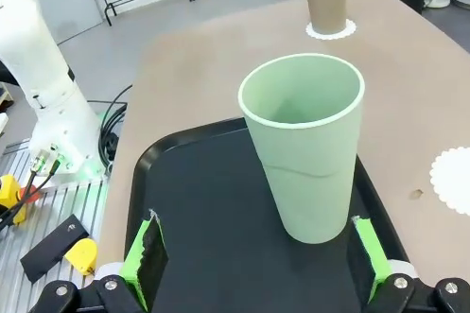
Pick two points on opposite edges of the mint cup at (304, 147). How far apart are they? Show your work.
Physical span ~ 7.2 cm
Opposite edges: (254, 142), (355, 153)
Span in pixels = sqrt((355 - 254)**2 + (153 - 142)**2) = 102 px
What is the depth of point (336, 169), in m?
0.23
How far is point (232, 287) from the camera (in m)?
0.29
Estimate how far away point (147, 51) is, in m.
0.72
